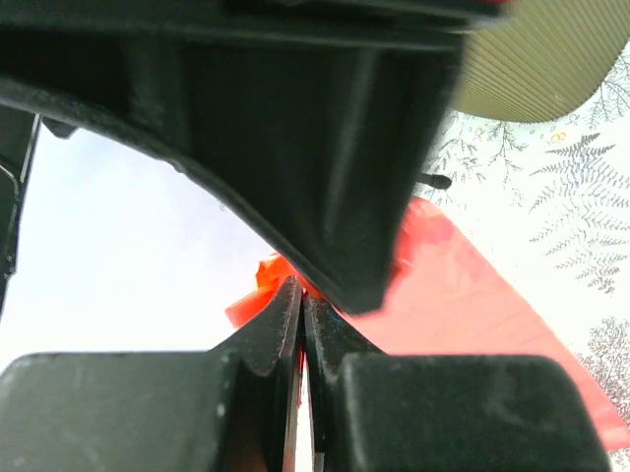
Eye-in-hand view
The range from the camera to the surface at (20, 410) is 3.1 centimeters.
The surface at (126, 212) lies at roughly 51.2 centimeters from the camera.
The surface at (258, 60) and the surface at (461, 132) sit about 48.3 centimeters from each other.
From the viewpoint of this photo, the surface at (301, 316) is 10.8 centimeters away.
